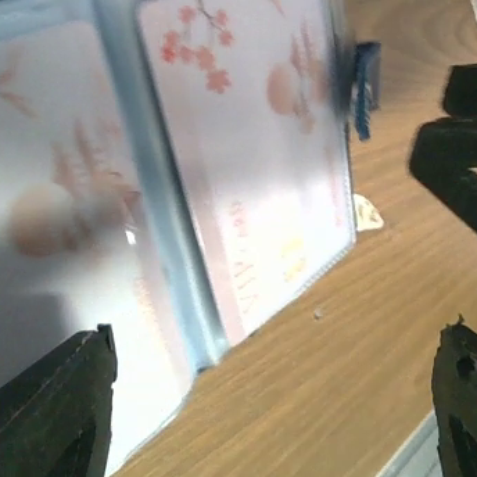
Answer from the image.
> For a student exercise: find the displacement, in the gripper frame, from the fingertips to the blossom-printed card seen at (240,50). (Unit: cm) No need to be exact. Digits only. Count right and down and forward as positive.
-1, -4, +5
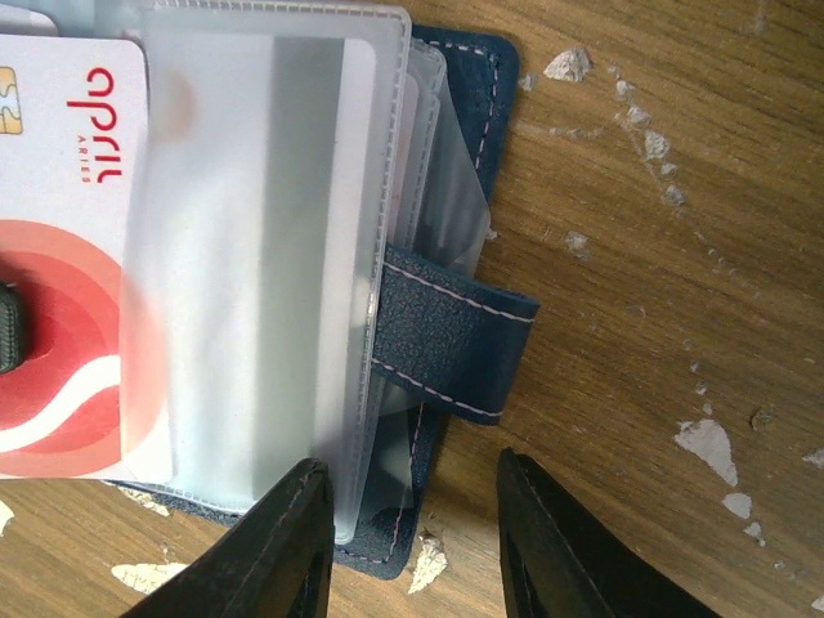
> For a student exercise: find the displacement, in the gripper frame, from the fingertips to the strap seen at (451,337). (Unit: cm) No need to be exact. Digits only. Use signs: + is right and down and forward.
+1, -3, +0
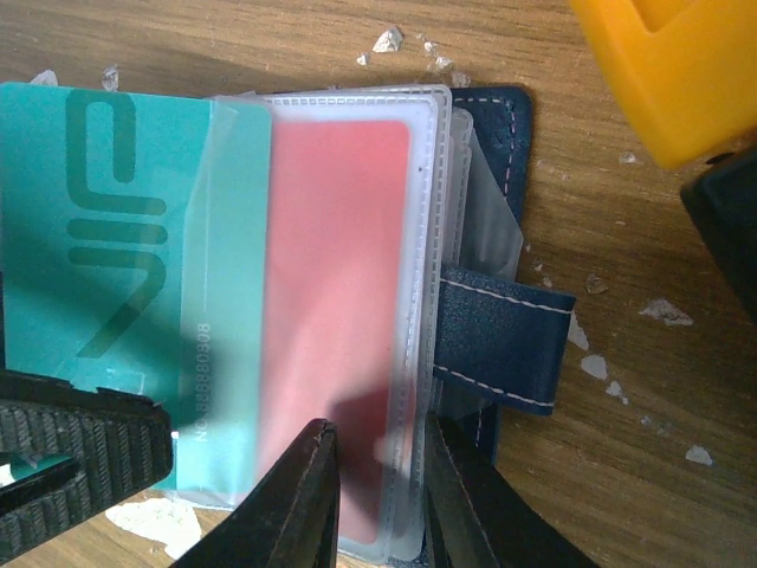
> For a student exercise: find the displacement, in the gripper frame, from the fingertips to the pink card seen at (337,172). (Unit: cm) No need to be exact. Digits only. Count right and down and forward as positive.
-1, -5, +2
